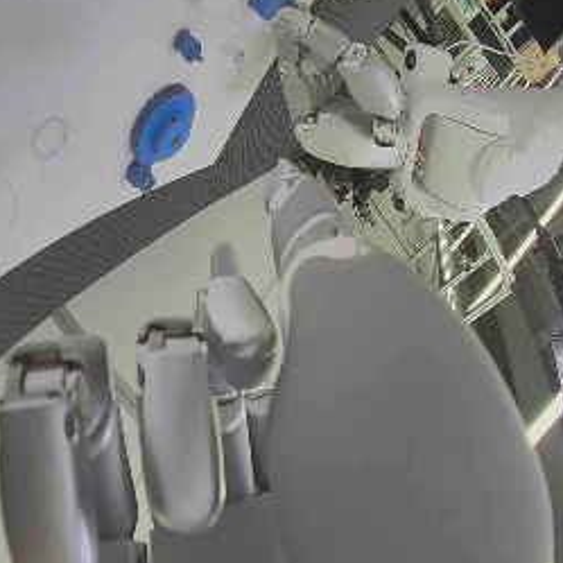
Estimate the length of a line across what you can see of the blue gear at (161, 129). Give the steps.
Actual span ≈ 6.0 cm
Edge pixels: (145, 163), (183, 86)
Apparent span = √((183 - 145)² + (163 - 86)²) = 86 px
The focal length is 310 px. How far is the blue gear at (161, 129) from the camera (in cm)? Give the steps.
Distance = focal length × actual span / apparent span = 310 × 6.0 / 86 = 21.6 cm
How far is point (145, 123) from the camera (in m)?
0.197
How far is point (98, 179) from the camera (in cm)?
20.6
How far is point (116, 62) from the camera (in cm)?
14.1
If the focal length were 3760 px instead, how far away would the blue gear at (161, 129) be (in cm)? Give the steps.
Distance = focal length × actual span / apparent span = 3760 × 6.0 / 86 = 262.3 cm
